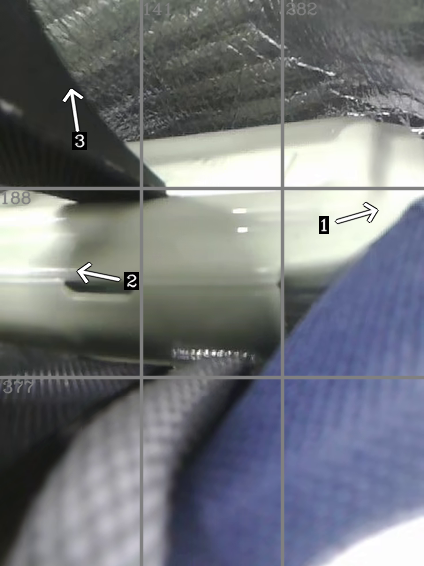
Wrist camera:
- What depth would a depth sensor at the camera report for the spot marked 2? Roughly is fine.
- About 100 mm.
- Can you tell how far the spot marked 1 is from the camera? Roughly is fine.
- About 91 mm.
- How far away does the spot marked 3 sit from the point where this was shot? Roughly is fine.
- About 75 mm.
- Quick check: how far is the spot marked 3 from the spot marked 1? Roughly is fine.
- About 62 mm.
